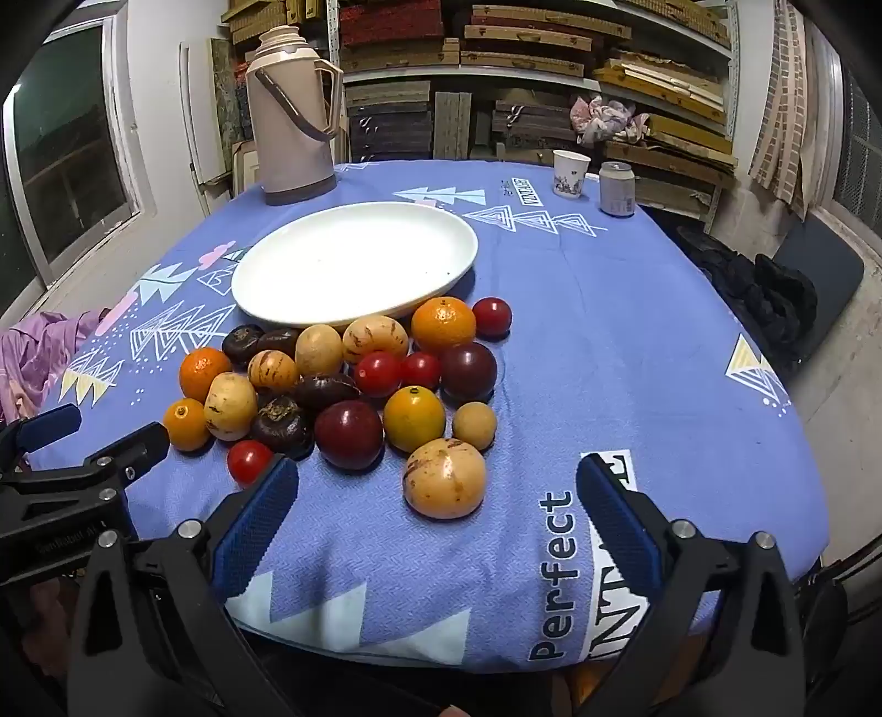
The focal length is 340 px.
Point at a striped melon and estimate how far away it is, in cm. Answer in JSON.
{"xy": [445, 478], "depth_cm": 15.4}
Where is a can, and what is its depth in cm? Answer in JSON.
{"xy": [616, 188], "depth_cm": 45.2}
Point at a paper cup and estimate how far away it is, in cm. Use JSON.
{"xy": [570, 172], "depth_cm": 51.0}
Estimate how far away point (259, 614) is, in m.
0.124
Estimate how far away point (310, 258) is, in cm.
36.7
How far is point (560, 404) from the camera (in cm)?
22.4
